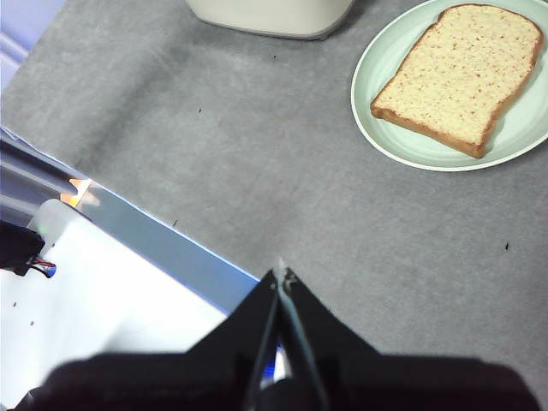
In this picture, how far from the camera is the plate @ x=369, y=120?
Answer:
397 mm.
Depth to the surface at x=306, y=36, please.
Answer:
464 mm.
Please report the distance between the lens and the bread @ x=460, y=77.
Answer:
364 mm.
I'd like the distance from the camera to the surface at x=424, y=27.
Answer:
405 mm.
